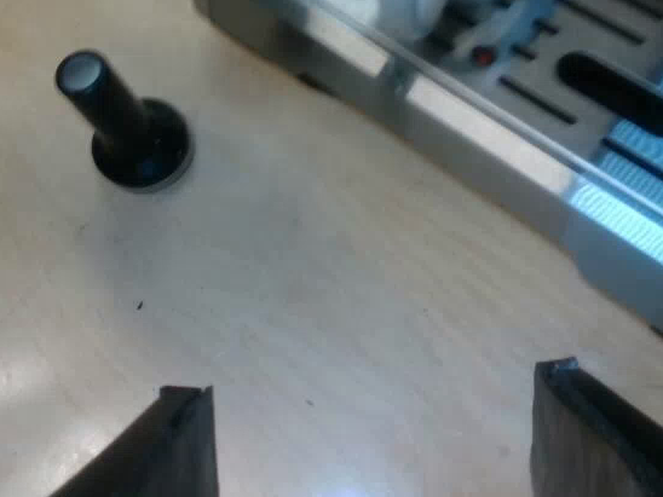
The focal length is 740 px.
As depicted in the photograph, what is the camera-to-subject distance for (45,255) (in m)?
0.371

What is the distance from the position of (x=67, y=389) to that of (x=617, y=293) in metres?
0.246

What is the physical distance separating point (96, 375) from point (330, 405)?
0.110 meters

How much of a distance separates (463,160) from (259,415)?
14.3cm

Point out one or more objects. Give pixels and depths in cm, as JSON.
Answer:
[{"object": "upright black-knobbed tamper", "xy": [124, 117], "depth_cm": 34.5}, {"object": "table", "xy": [322, 261], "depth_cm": 34.6}]

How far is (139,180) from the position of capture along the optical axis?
37.0cm

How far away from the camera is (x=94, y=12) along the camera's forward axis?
0.424m

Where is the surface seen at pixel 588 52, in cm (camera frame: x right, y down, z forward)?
(10.5, -8.0, 30.2)

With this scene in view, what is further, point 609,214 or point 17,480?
point 17,480

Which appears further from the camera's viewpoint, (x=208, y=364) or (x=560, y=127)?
(x=208, y=364)

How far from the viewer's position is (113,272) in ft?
1.185

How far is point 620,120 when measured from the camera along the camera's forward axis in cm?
28.8

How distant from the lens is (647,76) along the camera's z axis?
29.3 centimetres

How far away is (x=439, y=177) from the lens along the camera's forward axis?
352 mm

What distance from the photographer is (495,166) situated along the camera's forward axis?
30.4 cm

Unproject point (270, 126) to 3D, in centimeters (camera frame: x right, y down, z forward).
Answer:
(-3.1, -6.2, 37.8)

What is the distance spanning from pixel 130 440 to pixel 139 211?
11.26 inches

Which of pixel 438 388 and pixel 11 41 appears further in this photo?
pixel 11 41
